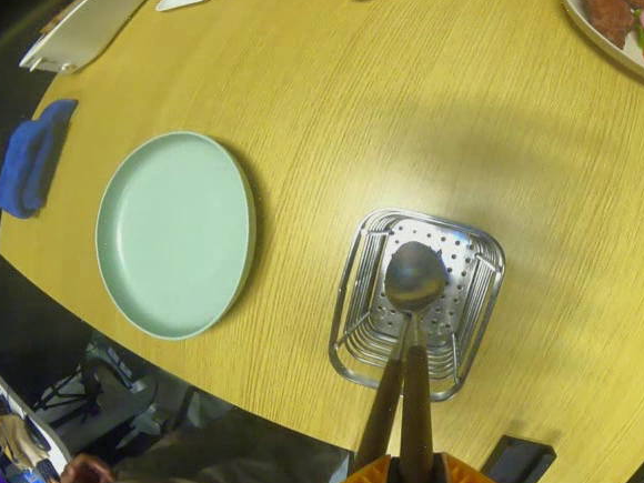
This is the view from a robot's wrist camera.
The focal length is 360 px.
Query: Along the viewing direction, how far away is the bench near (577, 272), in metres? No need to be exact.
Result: 0.22 m from the camera.
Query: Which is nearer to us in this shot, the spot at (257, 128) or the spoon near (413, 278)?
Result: The spoon near (413, 278).
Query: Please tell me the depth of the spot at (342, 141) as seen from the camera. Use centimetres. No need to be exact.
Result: About 28 cm.
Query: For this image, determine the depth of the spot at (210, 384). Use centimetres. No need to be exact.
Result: Its depth is about 33 cm.
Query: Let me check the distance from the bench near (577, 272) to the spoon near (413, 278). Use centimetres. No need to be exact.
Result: About 12 cm, straight-line.
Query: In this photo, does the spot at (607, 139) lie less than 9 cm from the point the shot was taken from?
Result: No
